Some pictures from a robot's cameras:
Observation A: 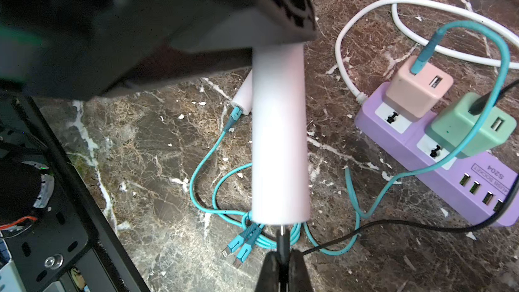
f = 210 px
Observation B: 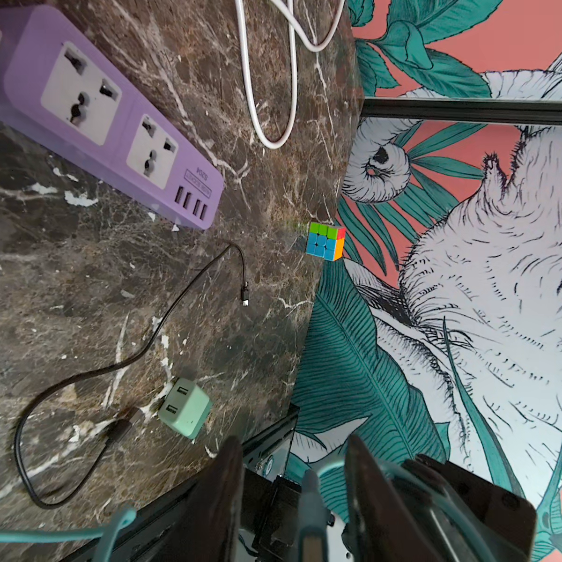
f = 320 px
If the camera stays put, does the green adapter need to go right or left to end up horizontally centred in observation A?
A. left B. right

A

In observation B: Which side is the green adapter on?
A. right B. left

B

